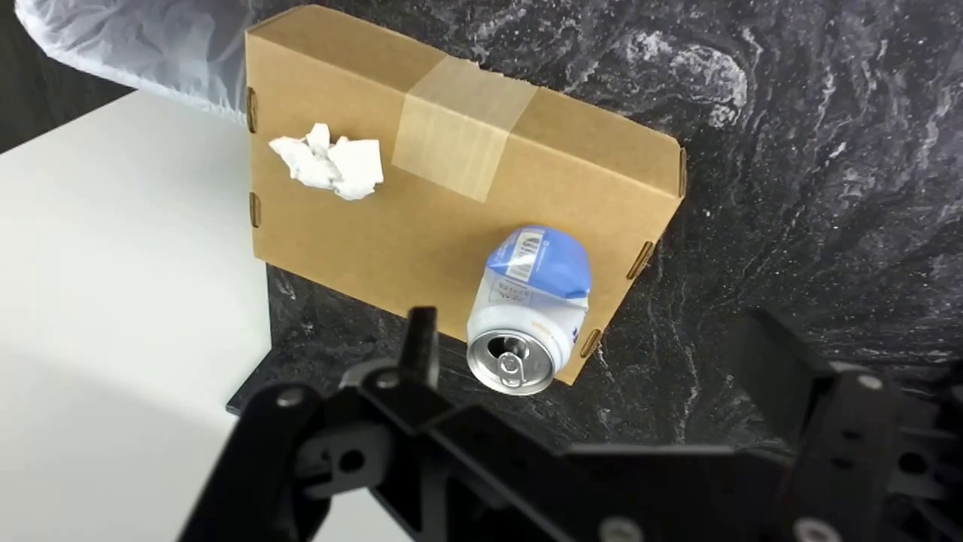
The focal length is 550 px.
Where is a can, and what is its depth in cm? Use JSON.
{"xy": [530, 309], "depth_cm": 32.5}
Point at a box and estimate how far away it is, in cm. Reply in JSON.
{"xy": [509, 156], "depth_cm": 37.8}
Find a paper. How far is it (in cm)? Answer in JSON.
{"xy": [339, 166], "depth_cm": 38.7}
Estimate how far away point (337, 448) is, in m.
0.111
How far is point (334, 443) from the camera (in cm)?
11.0
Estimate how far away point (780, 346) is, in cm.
13.7
